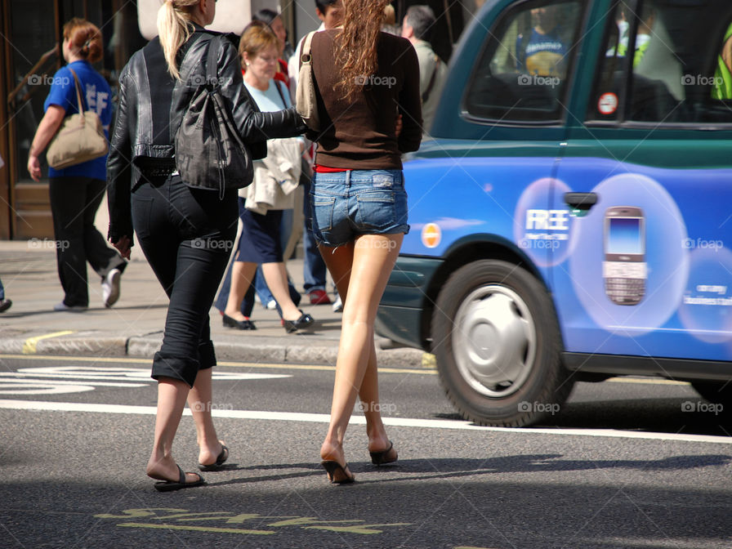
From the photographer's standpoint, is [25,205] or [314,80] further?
[25,205]

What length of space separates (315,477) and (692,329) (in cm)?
174

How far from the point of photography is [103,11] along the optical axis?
94.6 feet

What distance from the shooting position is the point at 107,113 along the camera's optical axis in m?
19.7

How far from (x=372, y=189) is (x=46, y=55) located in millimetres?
21147

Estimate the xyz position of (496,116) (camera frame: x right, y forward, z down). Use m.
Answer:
(0.61, 11.08, -0.74)

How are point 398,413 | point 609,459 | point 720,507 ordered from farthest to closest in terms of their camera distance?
point 398,413 > point 609,459 > point 720,507

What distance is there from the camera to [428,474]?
29.8 ft

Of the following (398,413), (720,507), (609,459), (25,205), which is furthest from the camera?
(25,205)

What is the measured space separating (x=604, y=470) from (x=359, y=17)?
1.99 meters

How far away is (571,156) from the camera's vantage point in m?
10.3

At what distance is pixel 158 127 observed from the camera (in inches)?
339

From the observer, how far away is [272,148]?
677 inches

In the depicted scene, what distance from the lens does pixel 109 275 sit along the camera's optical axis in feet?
63.9

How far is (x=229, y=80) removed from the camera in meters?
8.48

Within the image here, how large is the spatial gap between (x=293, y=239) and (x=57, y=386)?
19.5 feet

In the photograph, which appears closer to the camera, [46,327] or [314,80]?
[314,80]

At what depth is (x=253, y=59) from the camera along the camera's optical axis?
16201 millimetres

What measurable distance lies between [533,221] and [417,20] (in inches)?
309

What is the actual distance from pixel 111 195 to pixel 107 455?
1.34 meters

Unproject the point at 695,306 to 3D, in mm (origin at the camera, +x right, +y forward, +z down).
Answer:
(1343, 9590, 131)

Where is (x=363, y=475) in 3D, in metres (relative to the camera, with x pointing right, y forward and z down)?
(-0.01, 9.09, 0.77)
